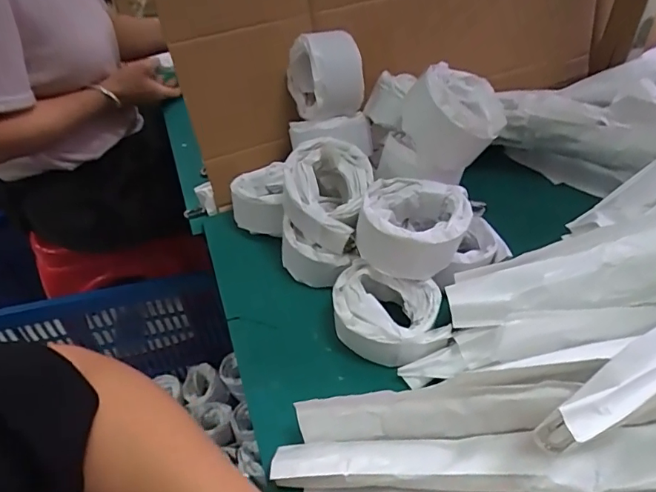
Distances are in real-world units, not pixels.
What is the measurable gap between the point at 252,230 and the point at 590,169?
1.386 ft

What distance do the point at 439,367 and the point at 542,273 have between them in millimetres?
114

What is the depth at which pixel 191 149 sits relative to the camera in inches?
38.19

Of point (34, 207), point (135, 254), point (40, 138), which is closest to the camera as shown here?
point (40, 138)

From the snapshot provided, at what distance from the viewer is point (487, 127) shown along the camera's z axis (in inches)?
17.59

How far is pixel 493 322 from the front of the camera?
1.278ft

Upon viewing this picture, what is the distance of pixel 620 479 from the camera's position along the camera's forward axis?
32.0cm

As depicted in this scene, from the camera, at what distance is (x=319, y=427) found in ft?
1.224

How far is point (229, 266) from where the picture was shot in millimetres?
574

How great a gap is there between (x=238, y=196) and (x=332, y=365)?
23.2 cm

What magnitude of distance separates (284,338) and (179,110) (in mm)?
555

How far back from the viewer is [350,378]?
431 mm

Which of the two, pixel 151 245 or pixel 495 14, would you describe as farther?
pixel 151 245

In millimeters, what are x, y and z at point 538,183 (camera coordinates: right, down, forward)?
(278, -83, 639)

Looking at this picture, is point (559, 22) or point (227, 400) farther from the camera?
point (227, 400)

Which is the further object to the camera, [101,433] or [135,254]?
[135,254]

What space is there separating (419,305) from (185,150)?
0.696 meters

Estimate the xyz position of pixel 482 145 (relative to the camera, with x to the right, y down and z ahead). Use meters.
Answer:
(0.150, -0.097, 0.467)

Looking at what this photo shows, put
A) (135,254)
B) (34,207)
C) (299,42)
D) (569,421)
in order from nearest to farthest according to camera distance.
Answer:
1. (569,421)
2. (299,42)
3. (34,207)
4. (135,254)

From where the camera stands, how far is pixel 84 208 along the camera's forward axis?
97.6 centimetres

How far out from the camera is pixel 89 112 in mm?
847

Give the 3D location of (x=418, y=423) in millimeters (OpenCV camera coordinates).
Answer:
(68, 133, 362)

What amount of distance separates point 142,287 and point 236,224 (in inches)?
20.73
